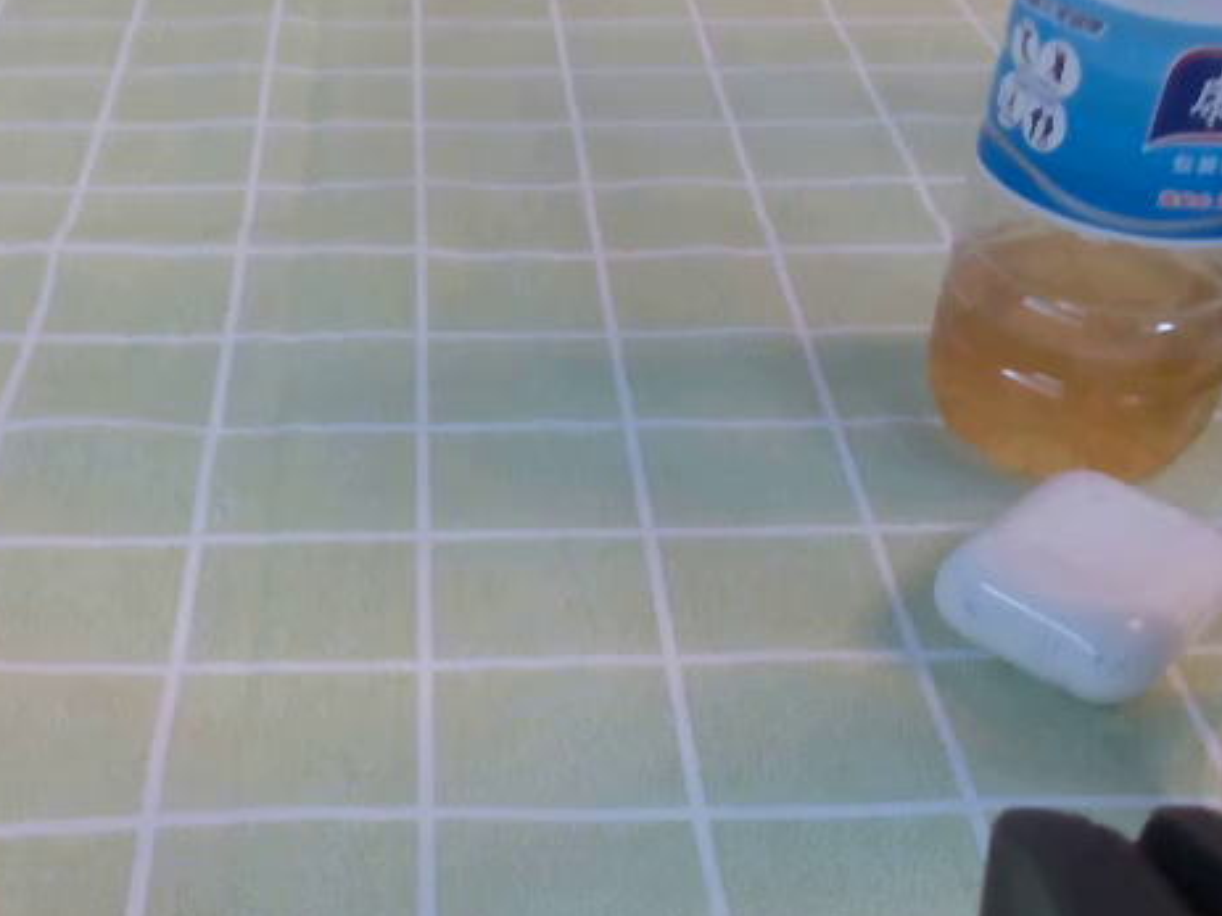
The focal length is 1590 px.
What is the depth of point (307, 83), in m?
0.51
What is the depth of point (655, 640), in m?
0.32
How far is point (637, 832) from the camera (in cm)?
27.8
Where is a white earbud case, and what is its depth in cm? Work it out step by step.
Location: (1091, 579)
Opposite edges: (984, 531), (1194, 636)
Span in pixels = √((1194 - 984)² + (636 - 531)²) = 235 px
Real span ≈ 4.2 cm
Depth = focal length × real span / span in pixels = 1590 × 4.2 / 235 = 28.4 cm
